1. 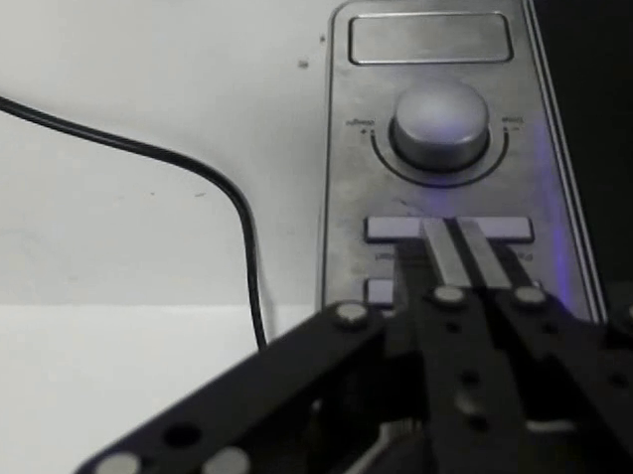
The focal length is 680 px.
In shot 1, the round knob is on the right.
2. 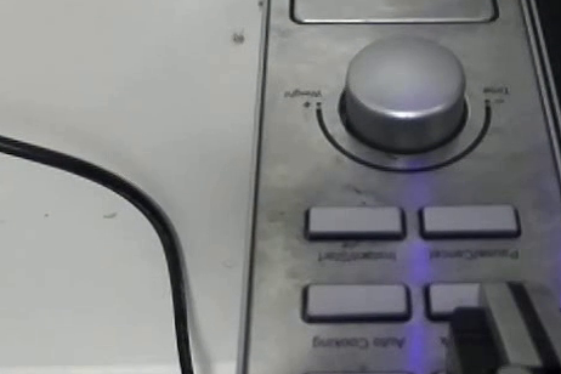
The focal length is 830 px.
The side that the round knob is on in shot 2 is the right.
